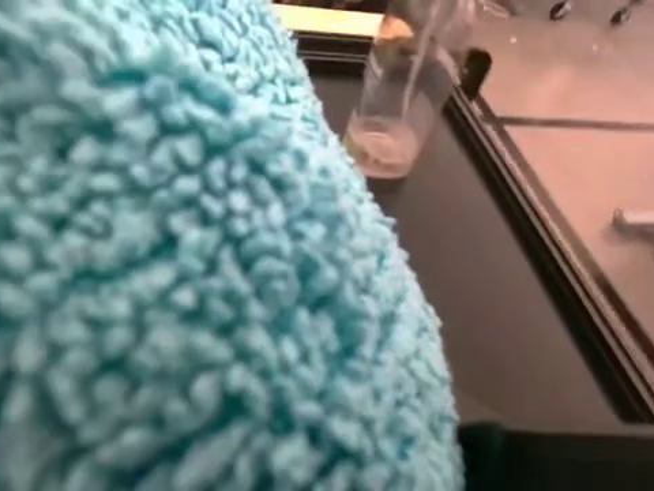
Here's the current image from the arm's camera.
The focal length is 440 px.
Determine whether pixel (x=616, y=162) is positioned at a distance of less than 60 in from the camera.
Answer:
No.
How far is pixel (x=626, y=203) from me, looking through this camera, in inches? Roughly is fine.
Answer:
Looks like 81 in.
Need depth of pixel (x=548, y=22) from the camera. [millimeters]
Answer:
Roughly 3116 mm.
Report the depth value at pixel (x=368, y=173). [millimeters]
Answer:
That's 472 mm.
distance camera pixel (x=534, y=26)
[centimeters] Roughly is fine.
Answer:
It's about 302 cm away.
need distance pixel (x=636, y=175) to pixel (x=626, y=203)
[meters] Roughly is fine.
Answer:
Straight line: 0.26 m.
